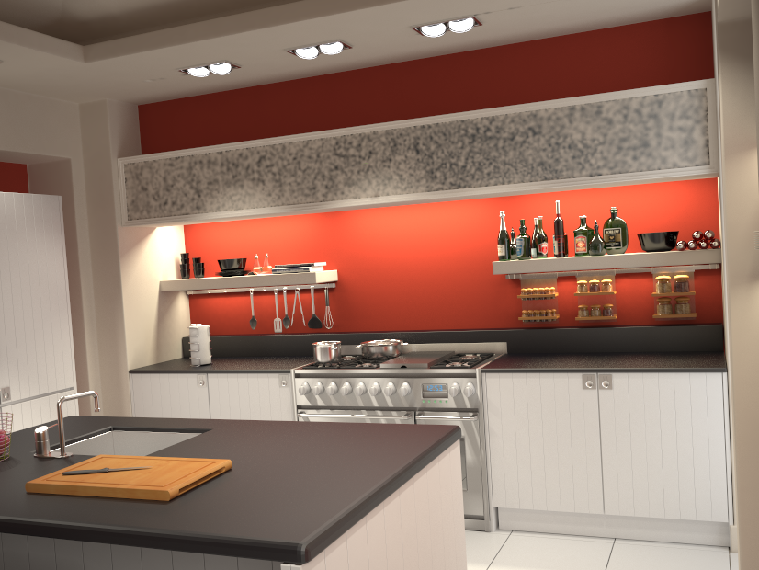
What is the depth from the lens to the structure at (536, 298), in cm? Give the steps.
Edges: (538, 273), (538, 323)
Actual size parallel to the image plane ≈ 33.5 cm
Size in the image = 323 - 273 = 50 px
Focal length ≈ 810 px
Depth = focal length * actual size / size in the image = 810 * 33.5 / 50 = 542.7 cm
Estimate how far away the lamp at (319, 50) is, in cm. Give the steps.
Edges: (295, 55), (349, 45)
Actual size parallel to the image plane ≈ 33.0 cm
Size in the image = sqrt((349 - 295)^2 + (55 - 45)^2) = 55 px
Depth = focal length * actual size / size in the image = 810 * 33.0 / 55 = 486.0 cm
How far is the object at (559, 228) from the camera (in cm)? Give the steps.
Edges: (557, 200), (561, 257)
Actual size parallel to the image plane ≈ 37.0 cm
Size in the image = sqrt((561 - 557)^2 + (257 - 200)^2) = 57 px
Depth = focal length * actual size / size in the image = 810 * 37.0 / 57 = 525.8 cm
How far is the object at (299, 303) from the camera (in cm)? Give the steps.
Edges: (299, 288), (304, 327)
Actual size parallel to the image plane ≈ 30.3 cm
Size in the image = sqrt((304 - 299)^2 + (327 - 288)^2) = 39 px
Depth = focal length * actual size / size in the image = 810 * 30.3 / 39 = 629.3 cm
